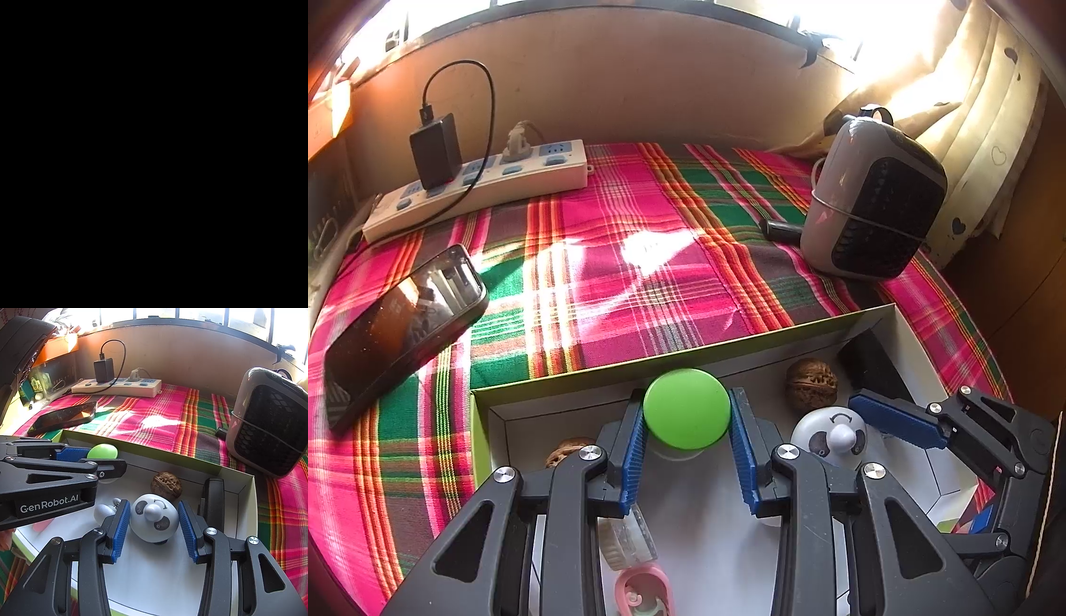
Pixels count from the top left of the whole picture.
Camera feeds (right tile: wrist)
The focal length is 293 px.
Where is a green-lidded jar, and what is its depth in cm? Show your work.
Position in the image: (687, 409)
Edges: (678, 368), (695, 456)
Span in the image = sqrt((695 - 678)^2 + (456 - 368)^2) = 90 px
Real span: about 3.4 cm
Distance = focal length * real span / span in the image = 293 * 3.4 / 90 = 11.1 cm
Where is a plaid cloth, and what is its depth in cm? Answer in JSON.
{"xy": [639, 247], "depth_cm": 19.8}
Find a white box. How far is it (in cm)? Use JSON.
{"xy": [573, 379], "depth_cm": 10.2}
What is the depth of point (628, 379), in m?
0.116
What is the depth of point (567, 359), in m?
0.139
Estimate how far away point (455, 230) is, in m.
0.184
